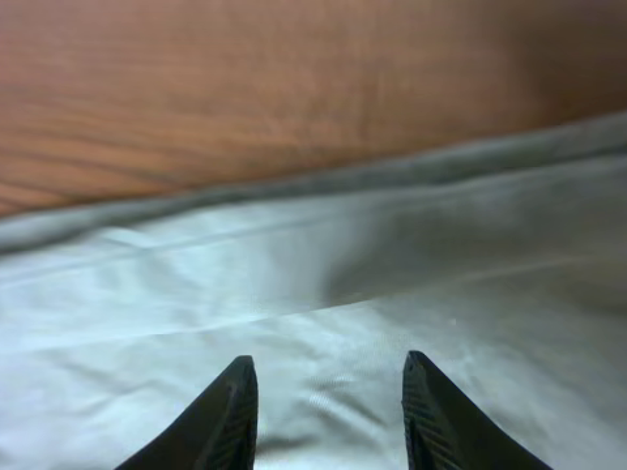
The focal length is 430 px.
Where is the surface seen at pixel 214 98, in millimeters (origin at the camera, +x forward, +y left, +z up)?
(196, 45, 63)

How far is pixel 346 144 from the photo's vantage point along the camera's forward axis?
18.2cm

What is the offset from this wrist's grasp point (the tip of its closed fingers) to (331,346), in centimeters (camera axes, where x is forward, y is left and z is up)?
(7.7, -0.4, -1.1)

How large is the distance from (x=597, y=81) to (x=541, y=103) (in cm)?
2.3

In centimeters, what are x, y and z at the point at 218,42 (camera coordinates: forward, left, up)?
(20.0, 4.4, 9.1)

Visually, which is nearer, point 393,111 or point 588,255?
point 588,255

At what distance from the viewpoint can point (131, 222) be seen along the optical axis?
196mm

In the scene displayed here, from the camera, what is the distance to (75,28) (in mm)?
216

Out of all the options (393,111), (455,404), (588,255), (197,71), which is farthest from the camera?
(197,71)

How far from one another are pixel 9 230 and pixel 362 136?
0.571ft

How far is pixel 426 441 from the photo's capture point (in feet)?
0.236

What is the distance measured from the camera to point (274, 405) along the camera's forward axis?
0.568 ft

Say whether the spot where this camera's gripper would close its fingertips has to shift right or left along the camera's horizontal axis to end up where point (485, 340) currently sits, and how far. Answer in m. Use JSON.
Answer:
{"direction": "right", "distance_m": 0.064}

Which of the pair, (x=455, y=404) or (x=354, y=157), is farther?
(x=354, y=157)

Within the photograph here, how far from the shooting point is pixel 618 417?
0.490 ft

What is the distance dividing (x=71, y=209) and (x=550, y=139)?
214 mm

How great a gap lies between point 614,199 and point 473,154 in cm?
5.6

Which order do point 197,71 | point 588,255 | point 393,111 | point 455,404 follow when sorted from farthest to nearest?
point 197,71, point 393,111, point 588,255, point 455,404

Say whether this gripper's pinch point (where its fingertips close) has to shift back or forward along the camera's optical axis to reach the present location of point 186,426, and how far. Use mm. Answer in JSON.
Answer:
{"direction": "back", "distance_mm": 30}

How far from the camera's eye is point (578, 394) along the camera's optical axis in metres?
0.153

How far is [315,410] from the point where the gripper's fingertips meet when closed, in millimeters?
83

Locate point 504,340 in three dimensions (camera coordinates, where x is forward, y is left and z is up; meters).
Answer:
(0.160, -0.074, -0.040)

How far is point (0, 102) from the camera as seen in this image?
0.717 ft

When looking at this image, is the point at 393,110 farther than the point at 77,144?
No

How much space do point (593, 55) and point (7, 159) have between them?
0.272 meters

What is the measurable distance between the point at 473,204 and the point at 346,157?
2.19 inches

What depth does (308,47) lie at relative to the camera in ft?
0.626
